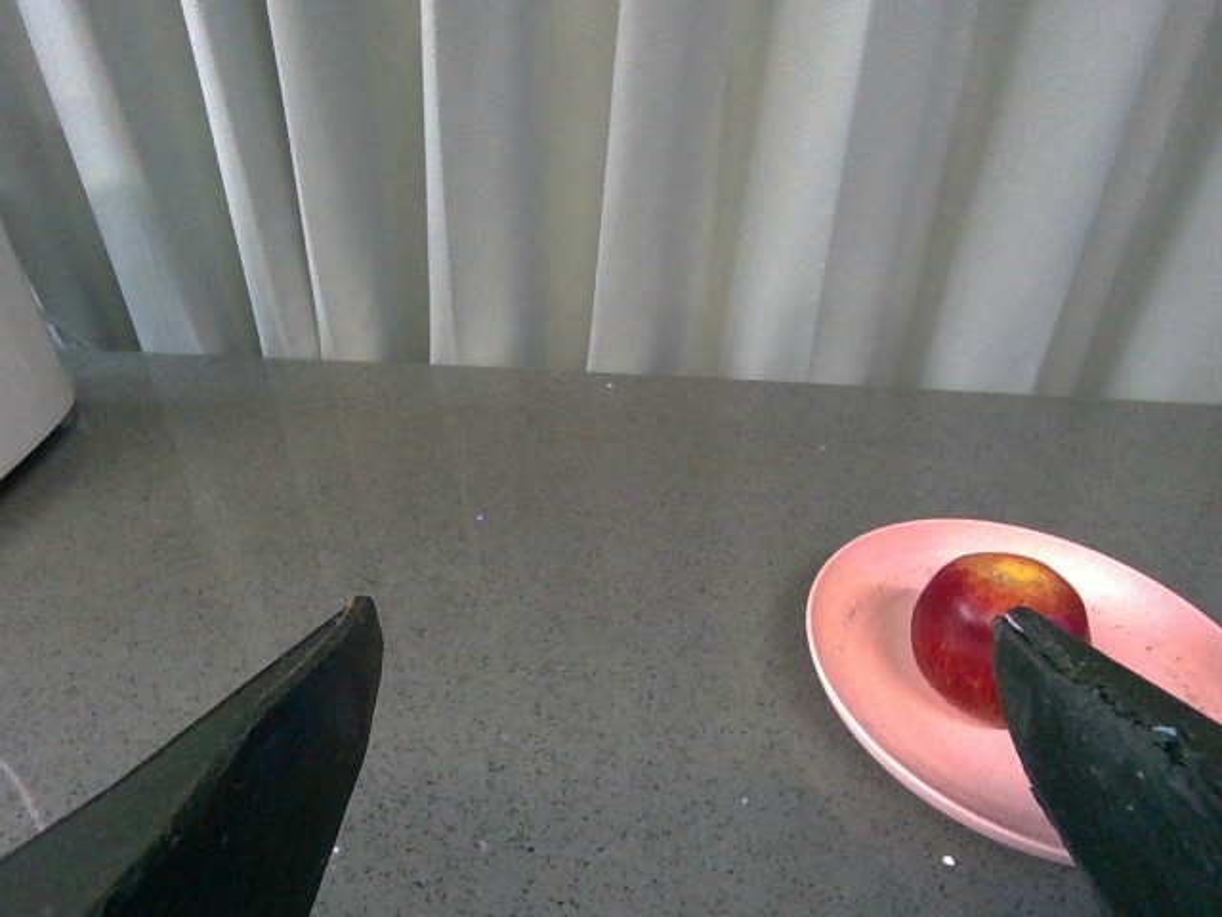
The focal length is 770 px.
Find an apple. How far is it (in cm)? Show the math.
Location: (978, 587)
Opposite edges: (932, 686), (1051, 567)
Apparent size = sqrt((1051 - 932)^2 + (686 - 567)^2) = 168 px
Physical size: about 8.1 cm
Depth = focal length * physical size / apparent size = 770 * 8.1 / 168 = 37.1 cm
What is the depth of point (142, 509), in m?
0.541
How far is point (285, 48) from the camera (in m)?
0.575
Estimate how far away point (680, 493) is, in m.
0.561
